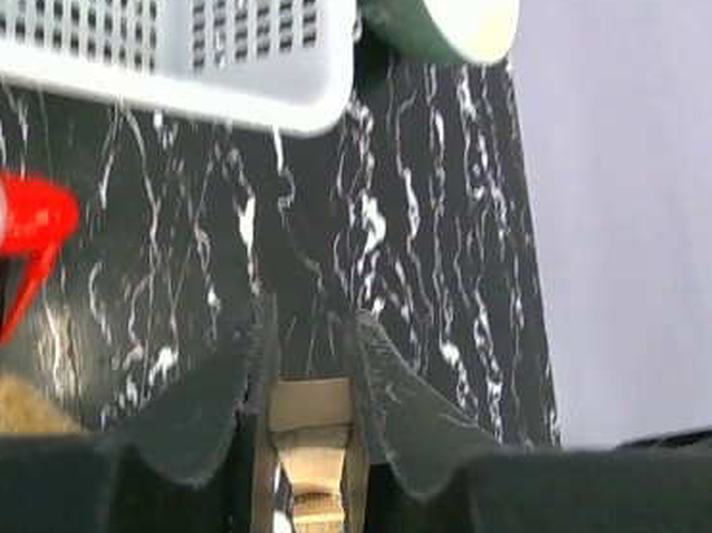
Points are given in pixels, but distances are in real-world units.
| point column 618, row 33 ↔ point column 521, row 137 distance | 6in |
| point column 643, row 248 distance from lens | 30in |
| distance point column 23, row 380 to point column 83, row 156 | 4in |
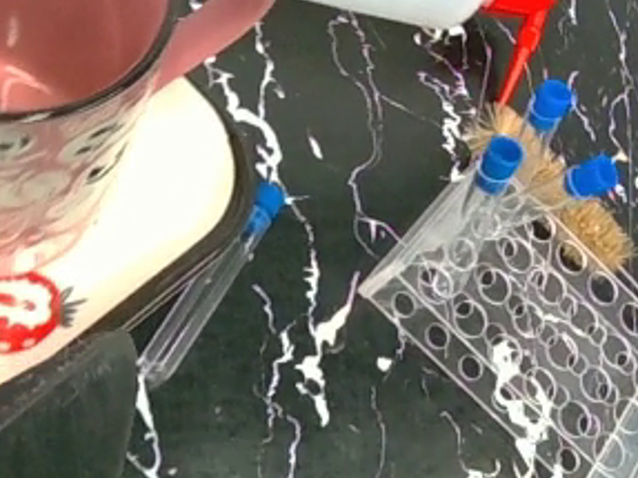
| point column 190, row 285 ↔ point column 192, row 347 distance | 1in |
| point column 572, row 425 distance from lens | 14in |
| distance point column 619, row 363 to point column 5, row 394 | 13in |
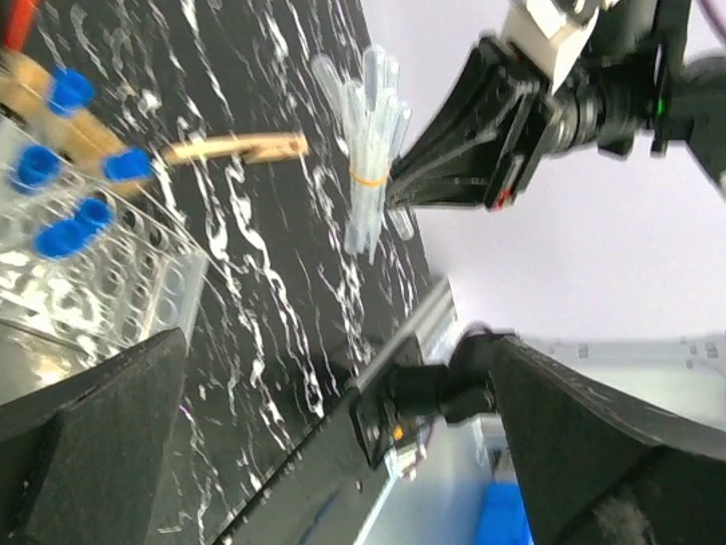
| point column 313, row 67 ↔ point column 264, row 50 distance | 4in |
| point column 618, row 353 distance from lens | 19in |
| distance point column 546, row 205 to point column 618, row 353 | 14in |
